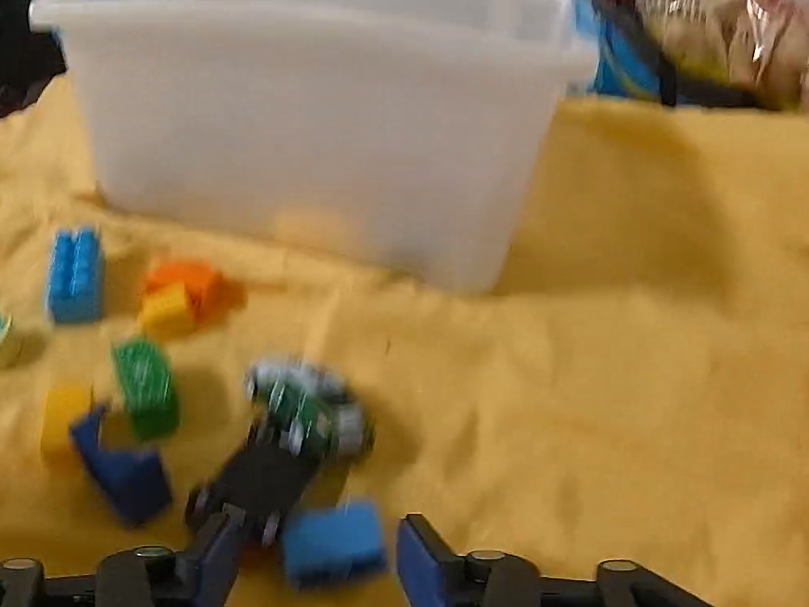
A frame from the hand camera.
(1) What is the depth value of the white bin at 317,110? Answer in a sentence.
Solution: It's roughly 9.3in from the lens.
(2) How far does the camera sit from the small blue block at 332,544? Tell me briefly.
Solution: Looks like 7.0in.
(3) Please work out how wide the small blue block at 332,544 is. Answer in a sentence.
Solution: It's about 1.2in across.
